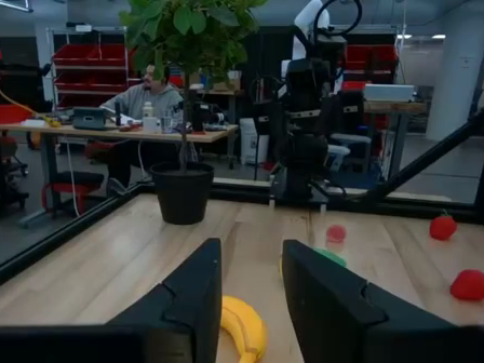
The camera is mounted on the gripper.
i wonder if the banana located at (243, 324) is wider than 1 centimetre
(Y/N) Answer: Y
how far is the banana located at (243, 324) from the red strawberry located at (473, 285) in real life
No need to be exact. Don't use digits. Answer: thirty-one centimetres
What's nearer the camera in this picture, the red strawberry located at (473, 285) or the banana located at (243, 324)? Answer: the banana
